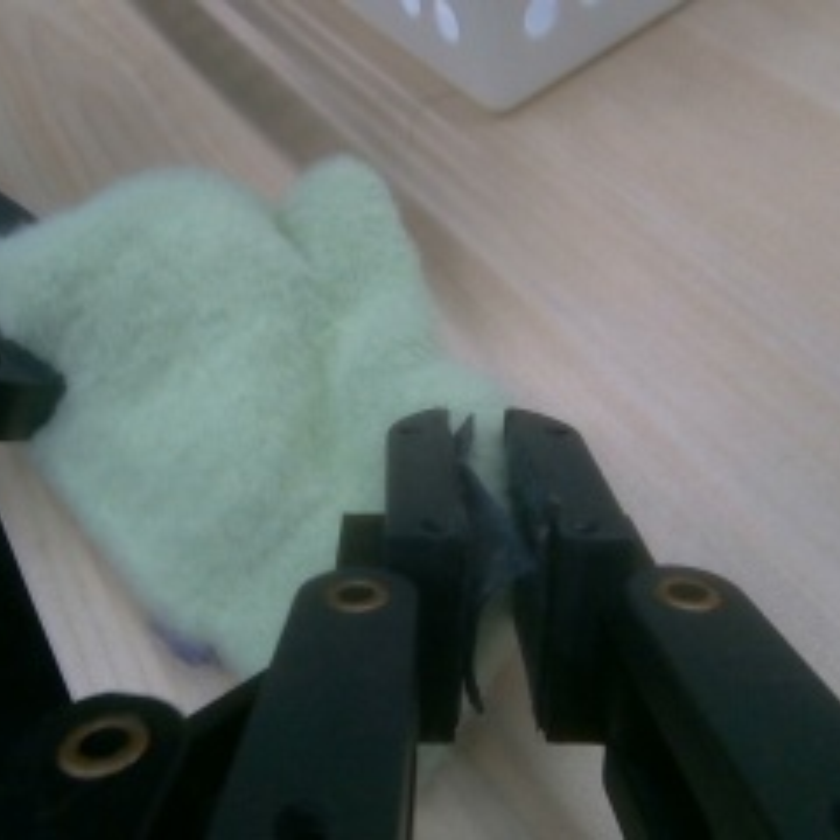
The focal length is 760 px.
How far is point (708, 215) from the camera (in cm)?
15.3
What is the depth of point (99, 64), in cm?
22.3
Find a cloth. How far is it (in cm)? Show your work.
Pixel: (229, 316)
Edge pixels: (56, 492), (423, 288)
Apparent size = √((423 − 56)² + (492 − 288)²) = 420 px
Real size ≈ 6.6 cm
Distance = focal length × real size / apparent size = 760 × 6.6 / 420 = 11.9 cm
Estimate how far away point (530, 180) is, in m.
0.168
